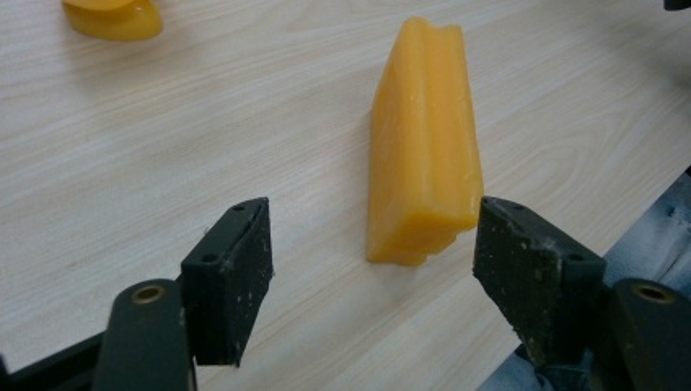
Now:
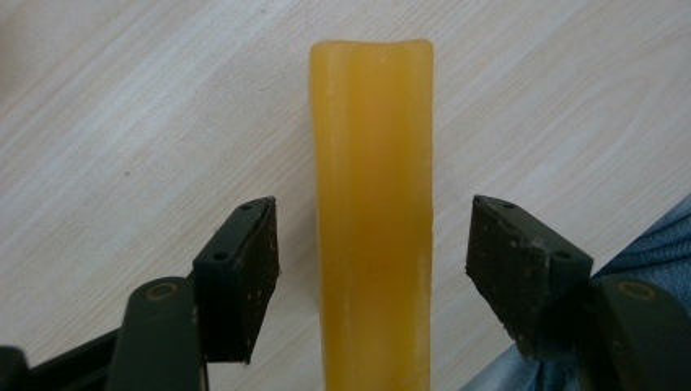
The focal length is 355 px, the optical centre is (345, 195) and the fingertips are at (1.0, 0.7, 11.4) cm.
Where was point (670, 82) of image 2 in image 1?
[590, 152]
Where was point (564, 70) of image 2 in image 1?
[524, 132]
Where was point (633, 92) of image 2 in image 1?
[569, 153]
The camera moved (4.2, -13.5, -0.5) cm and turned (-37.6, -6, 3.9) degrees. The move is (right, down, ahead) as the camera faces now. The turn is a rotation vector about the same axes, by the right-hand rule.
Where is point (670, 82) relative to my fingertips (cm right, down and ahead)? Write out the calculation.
Same point in image 1: (590, 152)
Lens distortion: small
Without the rotation = (590, 152) rotated by (37.6, 6, -3.9) degrees = (766, -214)
Shift in y = -214 - 82 = -296 px
Pixels from centre = -214 - 195 = -409 px
Depth = (focal length * move down - pixels from centre * move ahead) / shift = (355 * (-13.5) - (-409) * (-0.5)) / (-296) = (-4792.5 - 204.5) / (-296) = -4997 / (-296) = 16.9 cm
Right of the camera: about 15.6 cm
Down from the camera: about -5.5 cm
From the fingertips = (right, down, depth) - fingertips = (15.6, -5.5, 16.9) - (1.0, 0.7, 11.4) = (14.6, -6.2, 5.5) cm
Between the fingers? no
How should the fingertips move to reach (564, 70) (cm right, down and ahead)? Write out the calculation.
Same point in image 1: (524, 132)
Lens distortion: small
Without the rotation = (524, 132) rotated by (37.6, 6, -3.9) degrees = (665, -244)
Shift in y = -244 - 70 = -314 px
Pixels from centre = -244 - 195 = -439 px
Depth = (focal length * move down - pixels from centre * move ahead) / shift = (355 * (-13.5) - (-439) * (-0.5)) / (-314) = (-4792.5 - 219.5) / (-314) = -5012 / (-314) = 16.0 cm
Right of the camera = (x - centre x) * depth / focal length = (564 - 345) * 16.0 / 355 = 9.9 cm
Down from the camera = (y - centre y) * depth / focal length = (70 - 195) * 16.0 / 355 = -5.6 cm
From the fingertips = (right, down, depth) - fingertips = (9.9, -5.6, 16.0) - (1.0, 0.7, 11.4) = (8.9, -6.3, 4.6) cm
Between the fingers? no
